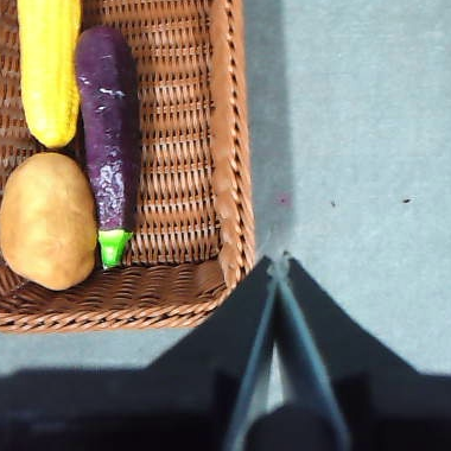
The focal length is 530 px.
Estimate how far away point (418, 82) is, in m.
0.398
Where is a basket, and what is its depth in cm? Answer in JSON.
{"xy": [180, 25], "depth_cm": 41.0}
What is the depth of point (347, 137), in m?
0.400
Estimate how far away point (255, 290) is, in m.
0.107
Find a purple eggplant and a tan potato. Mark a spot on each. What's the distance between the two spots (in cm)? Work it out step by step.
Purple eggplant: pixel (109, 138), depth ≈ 36.6 cm
Tan potato: pixel (48, 221), depth ≈ 34.3 cm
Gap across the image ≈ 6.3 cm
Depth gap = 36.6 - 34.3 = 2.3 cm
Straight-line distance = sqrt(gap across the image^2 + depth gap^2) = sqrt(6.3^2 + 2.3^2) = 6.7 cm
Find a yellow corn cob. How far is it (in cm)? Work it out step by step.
Pixel: (50, 49)
Edges: (19, 54), (75, 54)
Size in pixels = 75 - 19 = 56 px
True size ≈ 3.9 cm
Distance = focal length * true size / size in pixels = 530 * 3.9 / 56 = 36.9 cm
